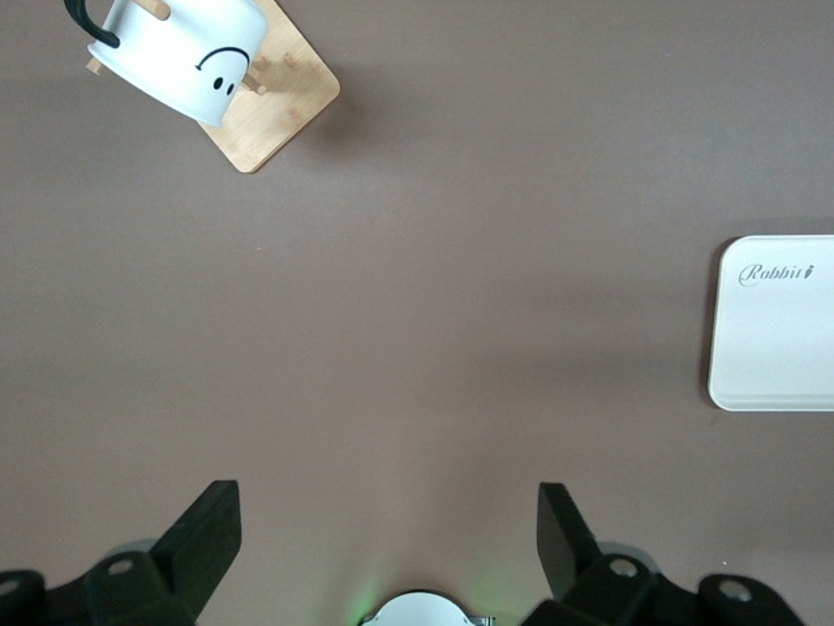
Operator: Gripper stays still; the black handle seen at column 85, row 25 moves. Left or right in the image to align?
Robot: right
Operator: are your jaws right of the white smiley mug seen at column 189, row 59? (Y/N)
Robot: Y
